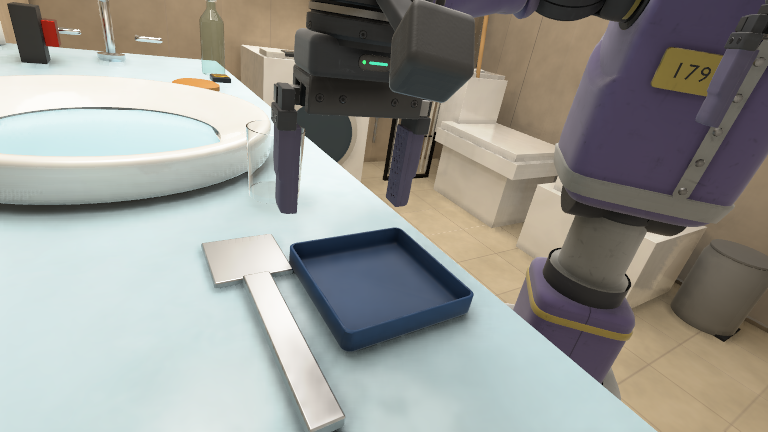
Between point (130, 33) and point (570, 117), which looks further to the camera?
point (130, 33)

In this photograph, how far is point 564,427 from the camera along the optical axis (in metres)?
0.263

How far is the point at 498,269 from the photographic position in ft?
7.024

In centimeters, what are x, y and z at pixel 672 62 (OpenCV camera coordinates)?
(29.6, -15.8, 39.8)

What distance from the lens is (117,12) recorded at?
210.9 cm

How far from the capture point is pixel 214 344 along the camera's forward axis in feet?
0.919

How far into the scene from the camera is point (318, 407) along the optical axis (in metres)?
0.237

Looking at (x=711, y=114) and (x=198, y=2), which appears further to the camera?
(x=198, y=2)

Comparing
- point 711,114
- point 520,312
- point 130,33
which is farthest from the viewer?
point 130,33

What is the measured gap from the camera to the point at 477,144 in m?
2.588

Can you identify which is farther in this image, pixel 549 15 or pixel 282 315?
pixel 549 15

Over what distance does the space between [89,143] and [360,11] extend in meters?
0.537

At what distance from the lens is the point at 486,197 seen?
2602 millimetres

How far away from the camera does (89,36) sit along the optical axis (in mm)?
2095

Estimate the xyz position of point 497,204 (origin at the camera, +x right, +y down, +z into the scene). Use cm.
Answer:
(74.0, -7.5, 252.8)

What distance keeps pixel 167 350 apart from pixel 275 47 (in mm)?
2693

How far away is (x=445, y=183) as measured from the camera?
9.636 feet

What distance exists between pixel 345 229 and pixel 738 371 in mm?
2117

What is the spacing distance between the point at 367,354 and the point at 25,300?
259mm

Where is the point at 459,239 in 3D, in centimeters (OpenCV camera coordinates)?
(46.5, 14.5, 238.5)

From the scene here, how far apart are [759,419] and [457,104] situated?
2.279m

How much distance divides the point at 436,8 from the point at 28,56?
1266mm

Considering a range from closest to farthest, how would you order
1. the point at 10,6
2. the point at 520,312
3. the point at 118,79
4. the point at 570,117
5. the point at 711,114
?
the point at 711,114 → the point at 570,117 → the point at 520,312 → the point at 118,79 → the point at 10,6
